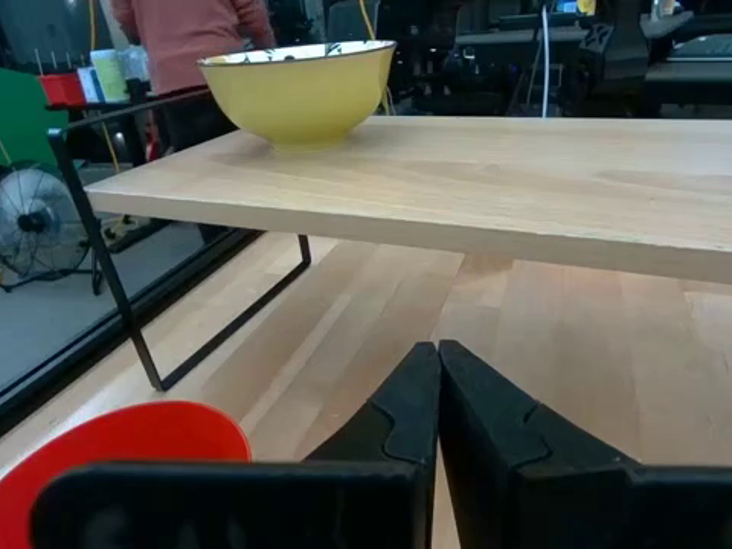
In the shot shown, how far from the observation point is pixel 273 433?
12.24 inches

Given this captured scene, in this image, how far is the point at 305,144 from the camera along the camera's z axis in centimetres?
30.5

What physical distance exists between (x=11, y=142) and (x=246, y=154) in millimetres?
3712

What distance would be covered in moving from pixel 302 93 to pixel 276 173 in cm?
4.4

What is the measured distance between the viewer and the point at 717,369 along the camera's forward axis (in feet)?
1.047

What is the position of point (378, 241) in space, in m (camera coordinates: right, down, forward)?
(0.005, -0.013, 0.204)

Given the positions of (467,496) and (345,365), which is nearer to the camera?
(467,496)

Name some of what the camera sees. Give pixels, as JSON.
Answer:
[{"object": "red bowl", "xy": [104, 456]}]

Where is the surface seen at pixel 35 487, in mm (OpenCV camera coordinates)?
(-150, 97, 227)

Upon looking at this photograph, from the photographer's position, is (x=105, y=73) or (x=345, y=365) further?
(x=105, y=73)

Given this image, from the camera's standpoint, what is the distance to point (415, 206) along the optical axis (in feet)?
0.684

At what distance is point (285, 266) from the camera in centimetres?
51.3

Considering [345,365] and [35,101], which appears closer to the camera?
[345,365]

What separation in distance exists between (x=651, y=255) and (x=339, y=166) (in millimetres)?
163

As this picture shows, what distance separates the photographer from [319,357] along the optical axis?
376mm

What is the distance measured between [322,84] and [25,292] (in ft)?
9.460

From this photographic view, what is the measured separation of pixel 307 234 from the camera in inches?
8.60

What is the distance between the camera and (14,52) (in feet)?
11.877
